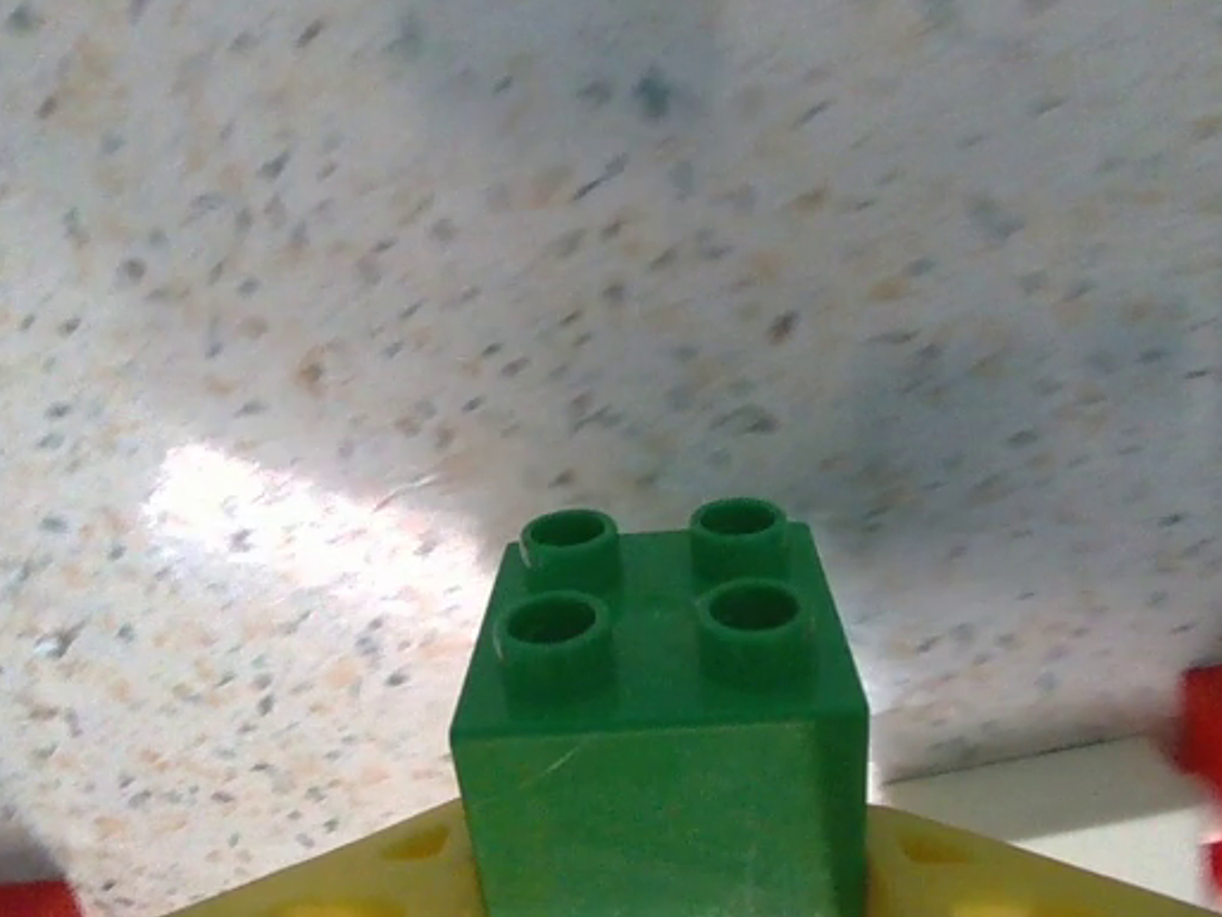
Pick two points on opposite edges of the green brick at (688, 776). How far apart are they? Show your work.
Real size ~ 3.1 cm
Edges: (464, 793), (866, 764)
Size in pixels = sqrt((866 - 464)**2 + (793 - 764)**2) = 403 px
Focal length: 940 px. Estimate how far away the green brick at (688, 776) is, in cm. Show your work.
Depth = focal length * real size / size in pixels = 940 * 3.1 / 403 = 7.2 cm
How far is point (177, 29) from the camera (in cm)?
9.8
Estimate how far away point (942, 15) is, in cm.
9.8
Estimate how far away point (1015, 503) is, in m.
0.118
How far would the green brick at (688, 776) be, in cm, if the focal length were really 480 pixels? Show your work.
Depth = focal length * real size / size in pixels = 480 * 3.1 / 403 = 3.7 cm
